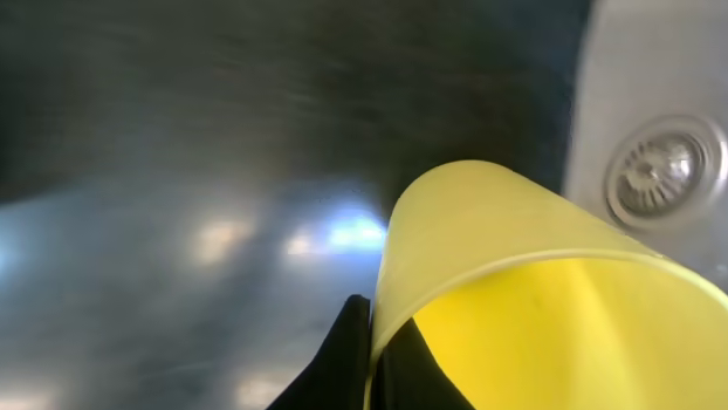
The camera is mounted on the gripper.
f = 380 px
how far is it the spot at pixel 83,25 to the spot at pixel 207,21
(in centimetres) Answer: ~4.5 centimetres
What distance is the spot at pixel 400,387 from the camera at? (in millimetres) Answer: ~61 millimetres
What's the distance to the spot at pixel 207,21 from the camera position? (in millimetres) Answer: ~139 millimetres
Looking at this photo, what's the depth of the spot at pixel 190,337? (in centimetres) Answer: ~17.6 centimetres
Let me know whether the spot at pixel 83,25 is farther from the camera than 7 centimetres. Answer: Yes
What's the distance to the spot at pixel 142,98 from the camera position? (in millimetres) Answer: ~145 millimetres
